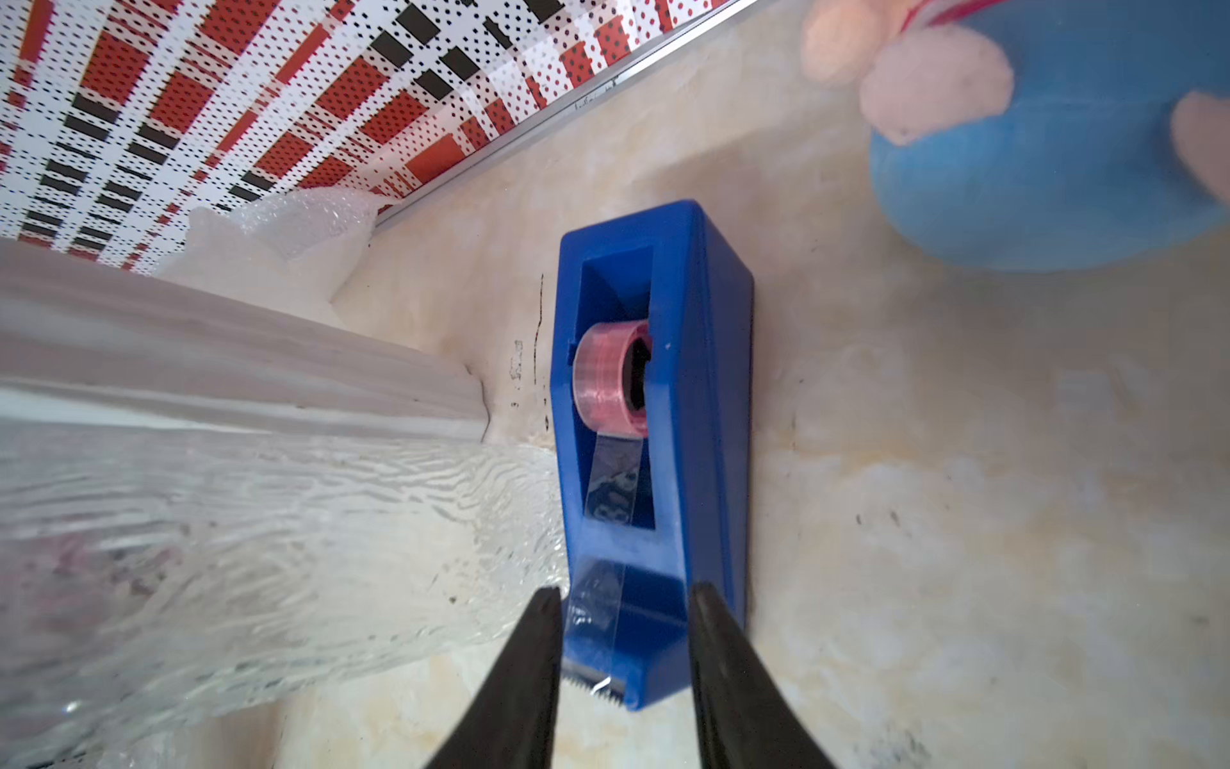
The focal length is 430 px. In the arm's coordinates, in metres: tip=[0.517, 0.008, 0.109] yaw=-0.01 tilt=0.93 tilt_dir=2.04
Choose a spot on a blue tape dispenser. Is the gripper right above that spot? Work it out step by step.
Blue tape dispenser: pixel (651, 345)
Spot straight below the gripper: (720, 594)
Offset right in the picture ≈ -0.003 m
Offset up in the picture ≈ 0.070 m
Picture right, in the arm's axes = (cos(yaw), sin(yaw)) = (cos(-0.01), sin(-0.01)) = (1.000, -0.010)
Picture up, in the arm's axes = (-sin(yaw), cos(yaw)) = (0.010, 1.000)
Move = offset right × picture right + offset up × picture up = -0.003 × (1.000, -0.010) + 0.070 × (0.010, 1.000) = (-0.002, 0.070) m
Target = tip + move = (0.517, 0.008) + (-0.002, 0.070) = (0.515, 0.078) m
Length of the move = √((-0.002)² + 0.070²) = 0.070 m
Lined up (within 0.02 m)? 0.070 ≥ 0.02, so no
